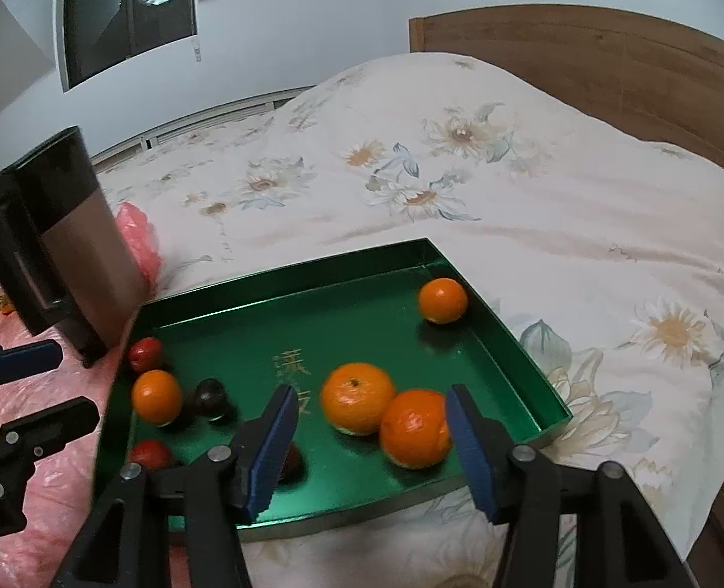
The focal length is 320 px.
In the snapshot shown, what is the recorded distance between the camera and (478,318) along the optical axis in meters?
0.238

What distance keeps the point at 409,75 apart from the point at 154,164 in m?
0.871

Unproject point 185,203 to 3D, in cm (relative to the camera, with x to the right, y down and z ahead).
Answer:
(-33.6, -17.4, 52.8)

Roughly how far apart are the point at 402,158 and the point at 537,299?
1.196 feet

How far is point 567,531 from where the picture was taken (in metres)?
0.105

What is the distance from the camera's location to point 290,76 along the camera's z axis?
1.582 metres

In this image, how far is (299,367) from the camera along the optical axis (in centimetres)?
23.4

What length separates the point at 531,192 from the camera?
0.392 meters

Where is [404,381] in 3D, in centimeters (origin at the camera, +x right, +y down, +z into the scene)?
(2.9, 6.1, 21.7)

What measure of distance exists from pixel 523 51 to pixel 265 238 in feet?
3.540

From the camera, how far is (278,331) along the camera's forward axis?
26.5 cm

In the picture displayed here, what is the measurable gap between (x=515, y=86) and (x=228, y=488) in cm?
81.8

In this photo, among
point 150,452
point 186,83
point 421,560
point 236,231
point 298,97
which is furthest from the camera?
point 186,83

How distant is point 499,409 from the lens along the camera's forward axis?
0.626 feet

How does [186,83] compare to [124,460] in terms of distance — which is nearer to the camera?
[124,460]

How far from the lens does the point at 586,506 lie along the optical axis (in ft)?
0.178

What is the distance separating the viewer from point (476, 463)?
0.077 meters

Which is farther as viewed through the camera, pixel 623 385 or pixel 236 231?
pixel 236 231

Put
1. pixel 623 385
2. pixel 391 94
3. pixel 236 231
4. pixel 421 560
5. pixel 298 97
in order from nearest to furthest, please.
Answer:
pixel 421 560
pixel 623 385
pixel 236 231
pixel 391 94
pixel 298 97

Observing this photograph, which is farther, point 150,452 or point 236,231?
point 236,231

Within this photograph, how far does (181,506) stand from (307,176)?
0.545 m

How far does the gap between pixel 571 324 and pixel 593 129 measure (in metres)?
0.481

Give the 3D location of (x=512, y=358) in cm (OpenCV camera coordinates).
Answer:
(10.3, 4.4, 20.1)
